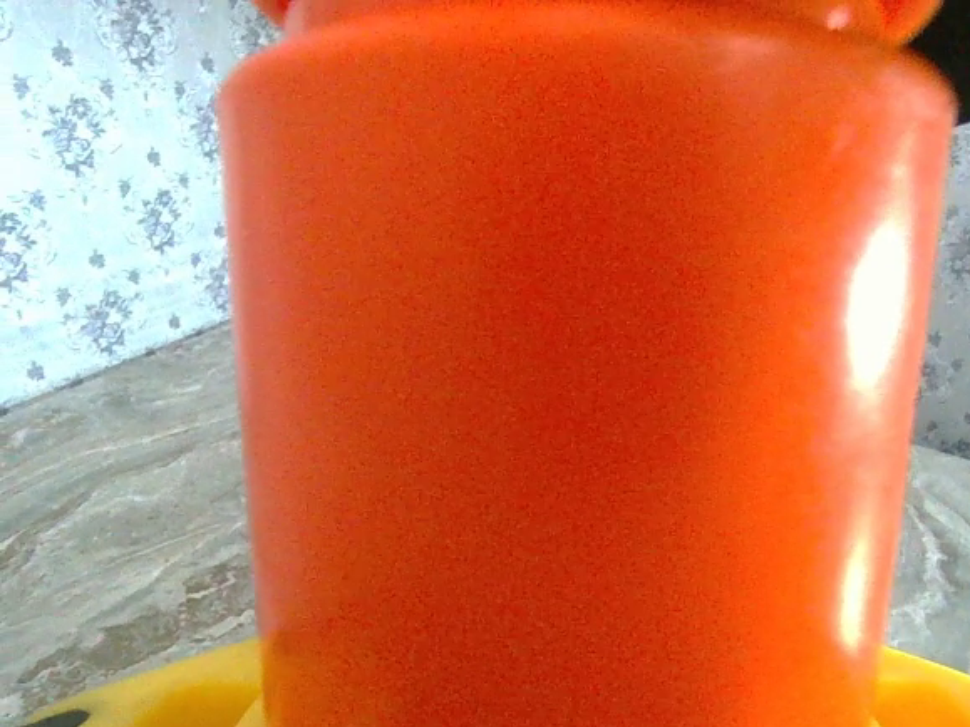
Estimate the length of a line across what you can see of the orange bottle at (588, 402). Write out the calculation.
Actual size ≈ 5.2 cm
Opposite edges: (242, 402), (913, 402)
Size in pixels = 913 − 242 = 671 px
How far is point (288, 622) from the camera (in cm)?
5.2
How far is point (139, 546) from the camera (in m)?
0.337
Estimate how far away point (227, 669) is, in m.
0.071
